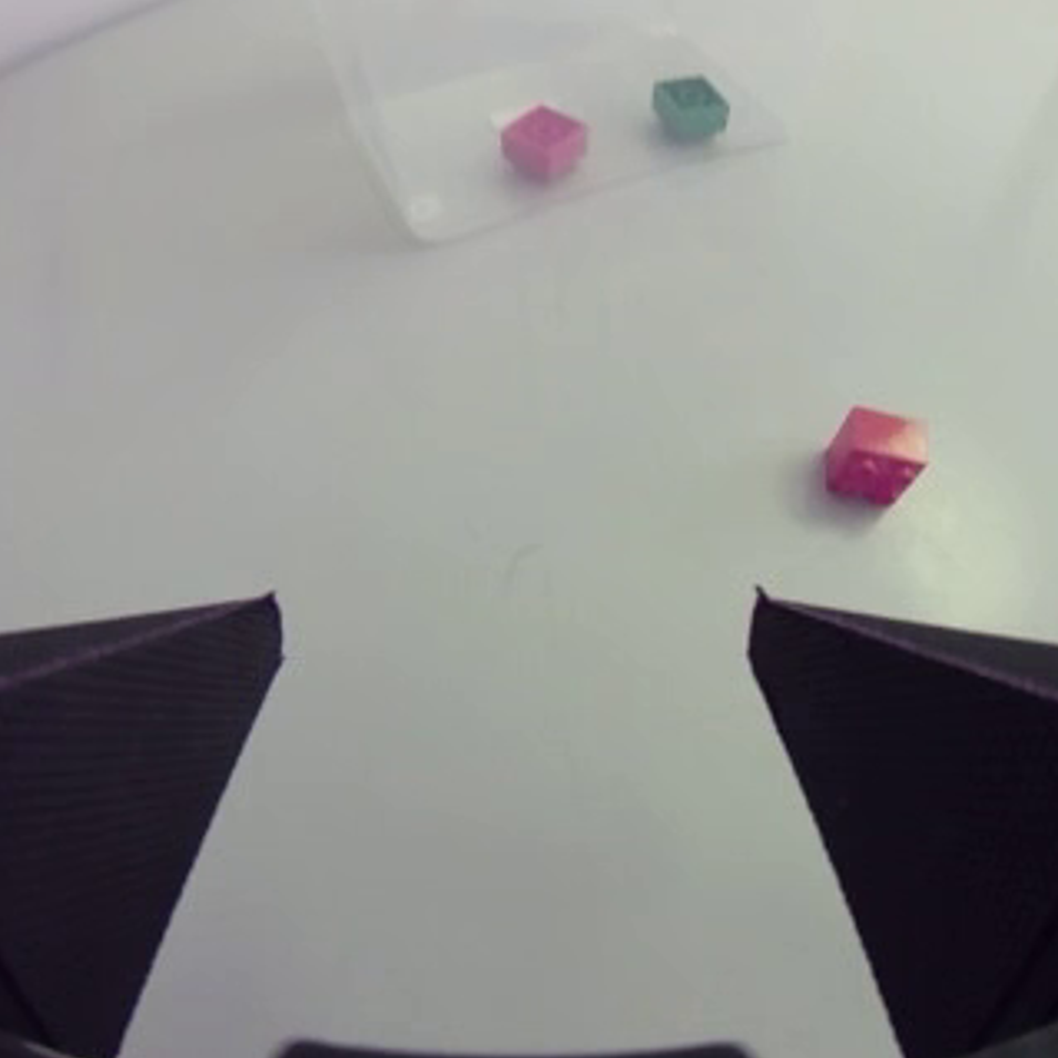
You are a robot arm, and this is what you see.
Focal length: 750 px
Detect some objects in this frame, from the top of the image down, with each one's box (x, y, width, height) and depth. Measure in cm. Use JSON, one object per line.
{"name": "green cube", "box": [653, 76, 77, 67], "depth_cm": 36.1}
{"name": "pink cube", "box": [501, 106, 86, 76], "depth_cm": 35.2}
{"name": "pink cube", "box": [826, 408, 103, 96], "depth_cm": 25.3}

